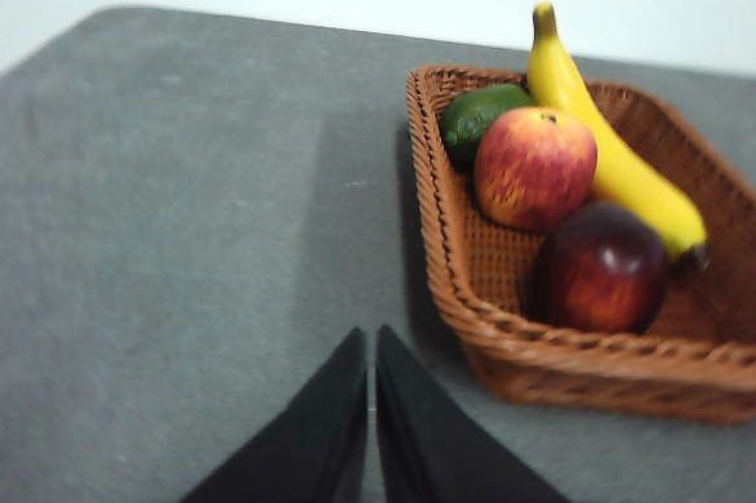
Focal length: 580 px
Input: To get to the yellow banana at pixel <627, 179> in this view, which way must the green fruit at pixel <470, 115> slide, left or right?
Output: right
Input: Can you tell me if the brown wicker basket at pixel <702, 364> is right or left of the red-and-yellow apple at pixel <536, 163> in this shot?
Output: right
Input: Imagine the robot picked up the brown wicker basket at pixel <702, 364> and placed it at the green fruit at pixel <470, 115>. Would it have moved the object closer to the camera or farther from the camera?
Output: farther
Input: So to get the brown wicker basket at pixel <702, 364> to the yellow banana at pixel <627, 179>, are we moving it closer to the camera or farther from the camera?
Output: farther
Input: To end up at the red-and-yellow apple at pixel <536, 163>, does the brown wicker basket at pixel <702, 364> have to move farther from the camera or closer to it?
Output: farther
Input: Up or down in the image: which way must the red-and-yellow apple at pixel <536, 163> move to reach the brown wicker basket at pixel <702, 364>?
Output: down
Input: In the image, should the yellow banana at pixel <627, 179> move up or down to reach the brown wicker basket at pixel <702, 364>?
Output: down
